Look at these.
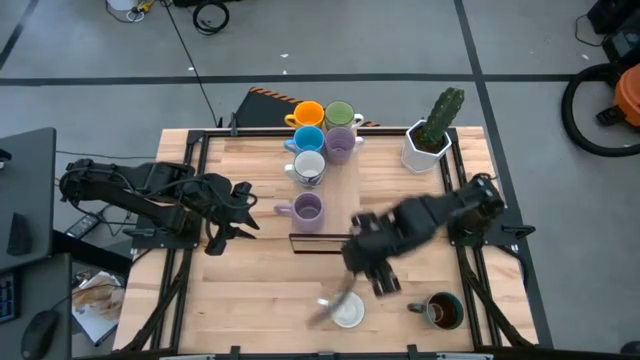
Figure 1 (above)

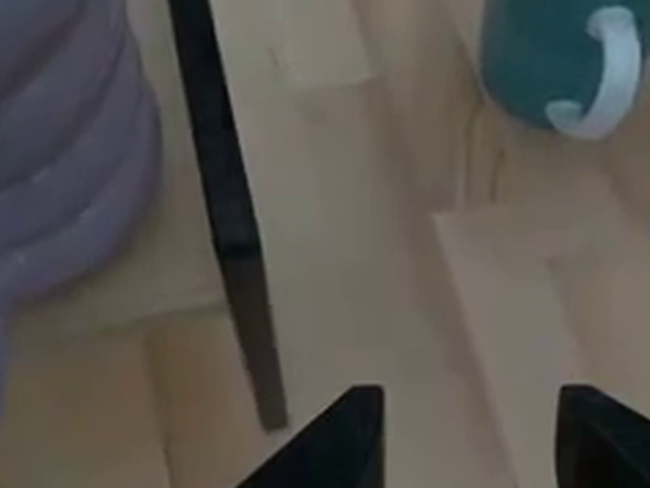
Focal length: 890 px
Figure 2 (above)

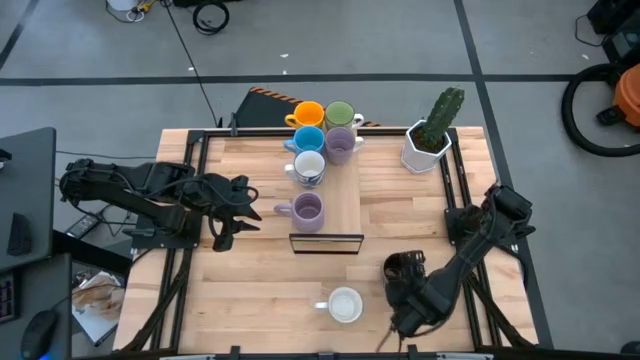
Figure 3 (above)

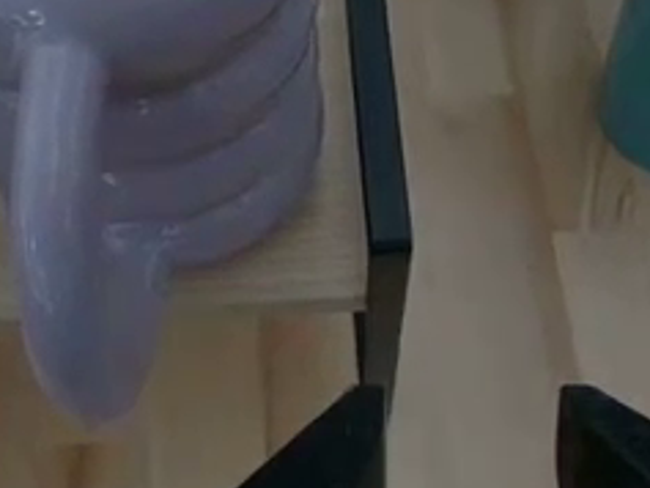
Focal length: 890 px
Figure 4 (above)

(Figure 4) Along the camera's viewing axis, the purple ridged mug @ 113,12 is 15.5 centimetres out.
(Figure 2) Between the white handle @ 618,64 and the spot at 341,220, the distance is 14.4 centimetres.
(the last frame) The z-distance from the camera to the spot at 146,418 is 37.5 centimetres.
